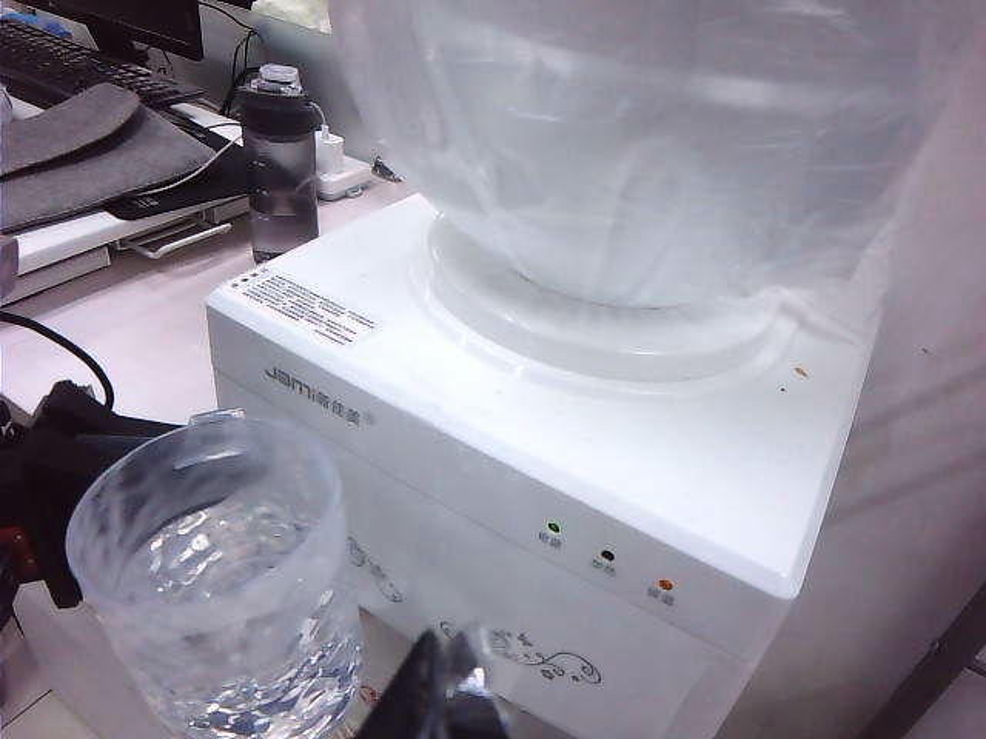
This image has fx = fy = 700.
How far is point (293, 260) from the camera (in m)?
0.370
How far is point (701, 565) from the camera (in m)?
0.254
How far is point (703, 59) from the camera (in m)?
0.216
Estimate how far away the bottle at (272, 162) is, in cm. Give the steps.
Actual span ≈ 6.5 cm
Edges: (248, 165), (315, 158)
Span in the image = sqrt((315 - 248)^2 + (165 - 158)^2) = 67 px
Distance = focal length * actual span / span in the image = 700 * 6.5 / 67 = 67.9 cm
